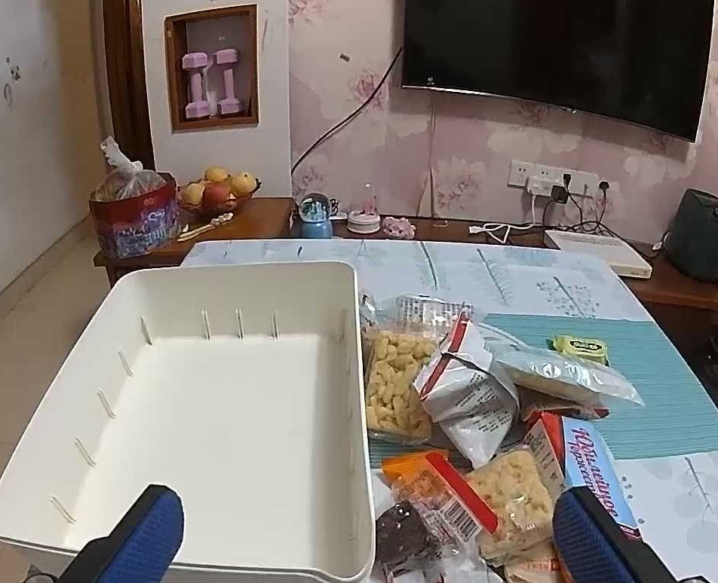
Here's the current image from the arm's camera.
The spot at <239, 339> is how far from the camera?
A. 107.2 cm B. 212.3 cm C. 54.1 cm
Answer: C
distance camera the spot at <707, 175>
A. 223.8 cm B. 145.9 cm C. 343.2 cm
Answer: B
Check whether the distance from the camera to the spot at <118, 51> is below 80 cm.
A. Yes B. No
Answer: B
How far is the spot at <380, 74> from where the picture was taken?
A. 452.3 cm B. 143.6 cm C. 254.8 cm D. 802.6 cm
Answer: B
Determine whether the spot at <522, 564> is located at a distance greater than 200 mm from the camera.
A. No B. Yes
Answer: B
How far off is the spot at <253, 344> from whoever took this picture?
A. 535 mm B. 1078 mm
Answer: A
